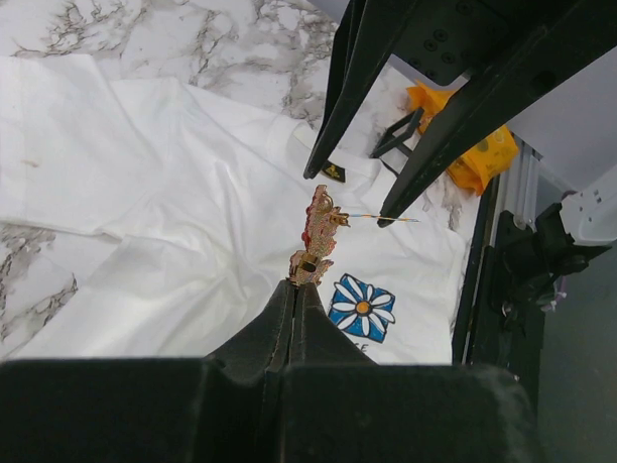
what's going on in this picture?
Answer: a black gripper holds a small ornate gold-coloured piece with a thin pin sticking out, above a white cloth with a blue and white flower design on a marble-patterned surface, with another robot arm's dark fingers close by.
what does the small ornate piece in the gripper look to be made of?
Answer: gold-coloured metal
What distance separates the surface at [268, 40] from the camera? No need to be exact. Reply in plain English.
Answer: 61 centimeters, roughly.
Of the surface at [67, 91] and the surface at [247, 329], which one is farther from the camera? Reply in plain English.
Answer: The surface at [67, 91].
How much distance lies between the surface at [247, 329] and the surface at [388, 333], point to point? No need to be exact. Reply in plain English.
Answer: About 40 centimeters, straight-line.
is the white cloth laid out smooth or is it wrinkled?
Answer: it's wrinkled, with loose folds running across it.
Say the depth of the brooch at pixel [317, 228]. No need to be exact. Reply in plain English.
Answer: The brooch at pixel [317, 228] sits about 15 centimeters away.
